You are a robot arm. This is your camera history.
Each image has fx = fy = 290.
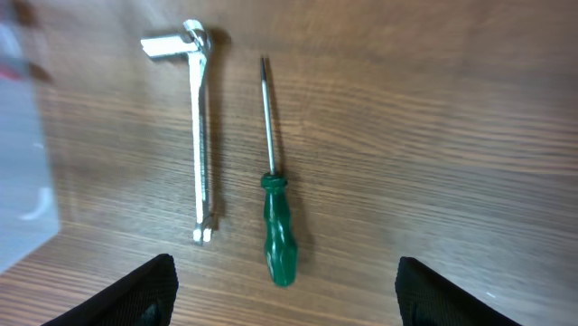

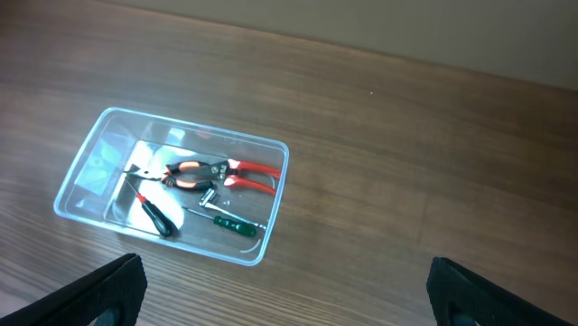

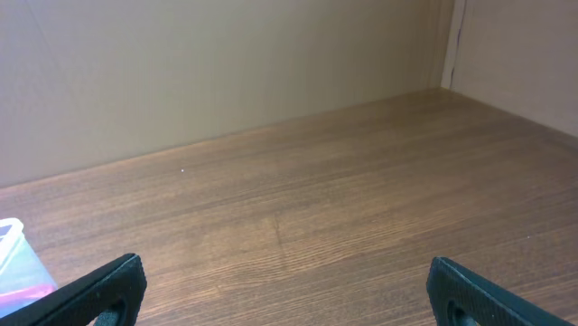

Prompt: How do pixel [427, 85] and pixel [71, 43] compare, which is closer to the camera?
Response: Pixel [71, 43], I think.

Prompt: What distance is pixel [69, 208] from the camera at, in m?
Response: Roughly 0.47 m from the viewpoint.

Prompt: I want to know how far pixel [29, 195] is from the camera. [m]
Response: Roughly 0.53 m.

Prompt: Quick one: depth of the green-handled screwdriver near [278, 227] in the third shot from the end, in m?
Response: 0.17 m or so.

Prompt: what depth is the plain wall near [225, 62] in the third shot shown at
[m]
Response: Close to 0.56 m.

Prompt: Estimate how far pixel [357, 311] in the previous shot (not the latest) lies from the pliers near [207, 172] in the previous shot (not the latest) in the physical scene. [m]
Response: Roughly 0.33 m in a straight line.

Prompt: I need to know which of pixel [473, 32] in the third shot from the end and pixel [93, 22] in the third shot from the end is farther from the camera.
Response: Looks like pixel [93, 22] in the third shot from the end.

